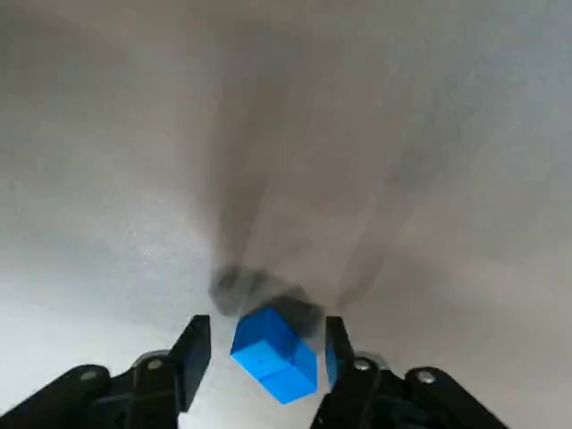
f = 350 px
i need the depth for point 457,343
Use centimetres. approximately 15.8 cm
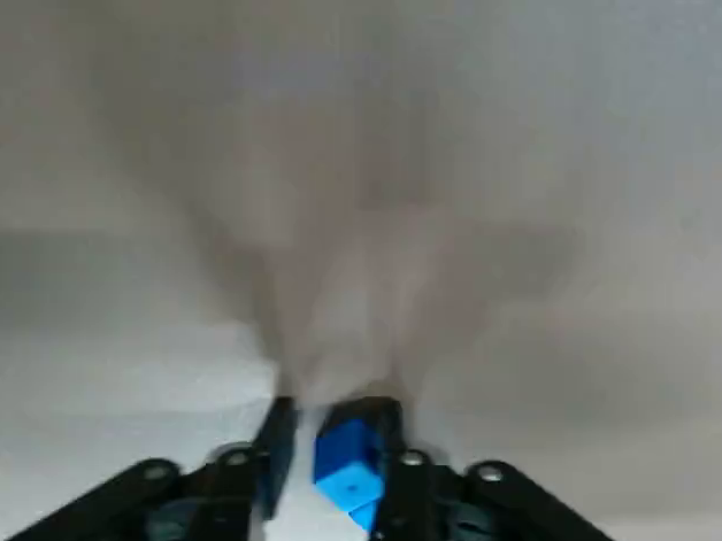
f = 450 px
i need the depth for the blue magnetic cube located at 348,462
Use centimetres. approximately 13.3 cm
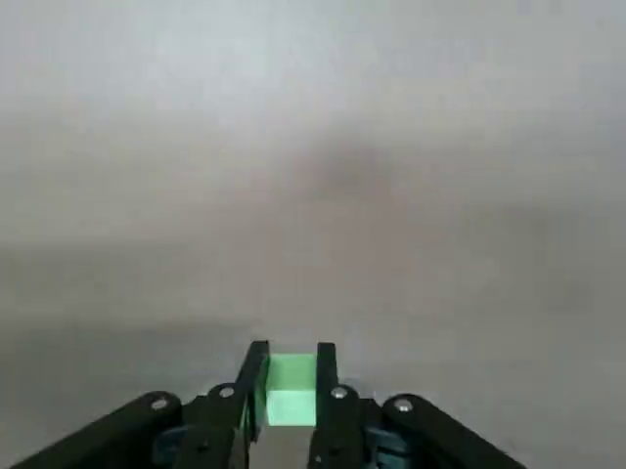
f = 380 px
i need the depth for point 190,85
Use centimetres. approximately 19.5 cm
